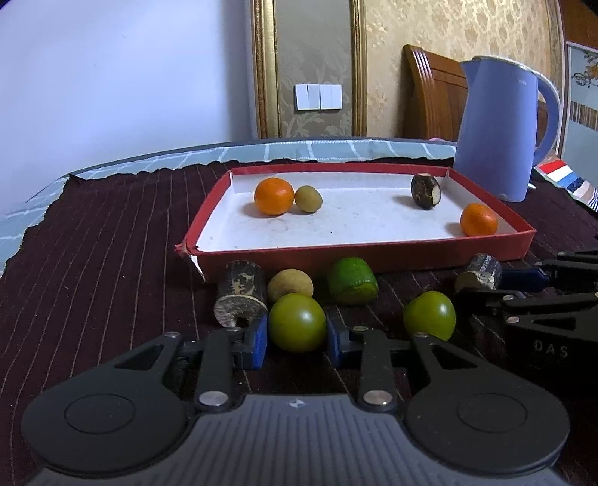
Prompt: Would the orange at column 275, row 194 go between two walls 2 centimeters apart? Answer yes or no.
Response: no

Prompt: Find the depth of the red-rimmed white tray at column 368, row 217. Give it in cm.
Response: 29.4 centimeters

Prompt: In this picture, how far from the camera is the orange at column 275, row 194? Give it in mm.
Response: 285 millimeters

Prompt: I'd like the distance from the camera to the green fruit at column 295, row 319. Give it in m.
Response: 0.137 meters

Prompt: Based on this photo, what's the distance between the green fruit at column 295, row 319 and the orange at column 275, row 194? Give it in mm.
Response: 175 millimeters

